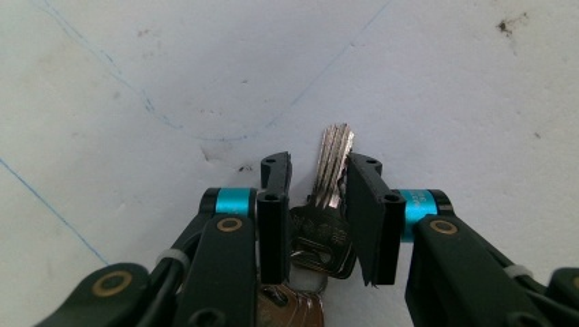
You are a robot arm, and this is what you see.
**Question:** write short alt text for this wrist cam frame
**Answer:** A black two-finger gripper over a bunch of keys on a pale, marked-up surface.

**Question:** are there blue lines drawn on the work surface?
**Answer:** Yes, there are thin blue lines on it.

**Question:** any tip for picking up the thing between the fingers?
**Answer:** Grip it by the wide black head.

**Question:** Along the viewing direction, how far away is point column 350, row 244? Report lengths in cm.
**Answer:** Estimated at 9.8 centimeters.

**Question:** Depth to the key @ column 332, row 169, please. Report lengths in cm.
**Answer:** 11.1 centimeters, roughly.

